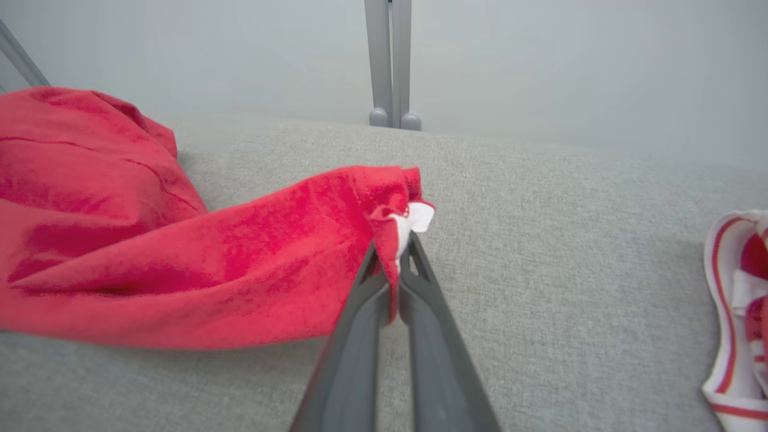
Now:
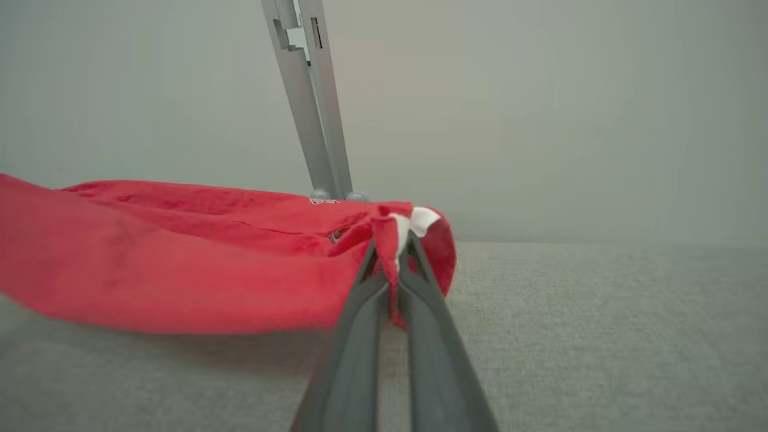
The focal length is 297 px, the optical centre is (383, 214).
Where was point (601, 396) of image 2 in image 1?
[624, 215]
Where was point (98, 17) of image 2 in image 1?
out of view
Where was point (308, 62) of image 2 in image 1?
out of view
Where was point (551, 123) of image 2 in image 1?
[618, 57]
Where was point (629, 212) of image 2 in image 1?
[677, 156]
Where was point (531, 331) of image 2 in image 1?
[578, 181]
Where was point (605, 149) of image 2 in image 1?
[666, 89]
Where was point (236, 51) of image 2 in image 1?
out of view
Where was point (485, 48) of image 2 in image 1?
out of view
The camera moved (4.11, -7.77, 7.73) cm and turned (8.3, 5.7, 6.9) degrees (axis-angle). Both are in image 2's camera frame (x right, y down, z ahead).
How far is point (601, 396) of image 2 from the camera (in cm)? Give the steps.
In image 1: (624, 215)
Lens distortion: too large to triangulate
Depth by eye ≈ 14.2 cm
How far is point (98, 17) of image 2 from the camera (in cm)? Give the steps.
In image 1: out of view, so can't triangulate
Depth by eye ≈ 40.1 cm
